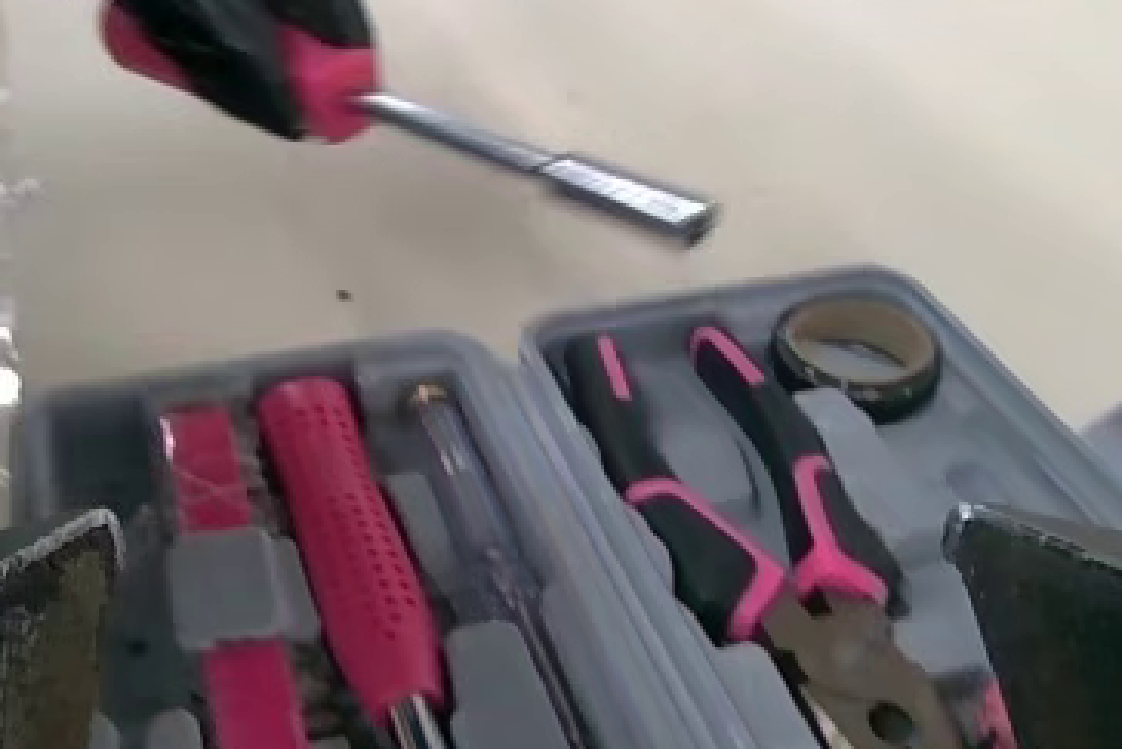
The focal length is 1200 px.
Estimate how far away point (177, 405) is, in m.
0.290
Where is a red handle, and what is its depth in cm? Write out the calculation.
Pixel: (368, 590)
Endpoints: (305, 564), (398, 532)
Size in the image = √((398 - 305)² + (564 - 532)²) = 98 px
Actual size ≈ 2.2 cm
Depth = focal length · actual size / size in the image = 1200 · 2.2 / 98 = 26.9 cm
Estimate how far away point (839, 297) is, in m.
0.326
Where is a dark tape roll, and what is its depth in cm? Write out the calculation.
Pixel: (889, 389)
Endpoints: (781, 321), (936, 382)
Size in the image = √((936 - 781)² + (382 - 321)²) = 167 px
Actual size ≈ 4.2 cm
Depth = focal length · actual size / size in the image = 1200 · 4.2 / 167 = 30.2 cm
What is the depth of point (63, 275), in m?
0.367
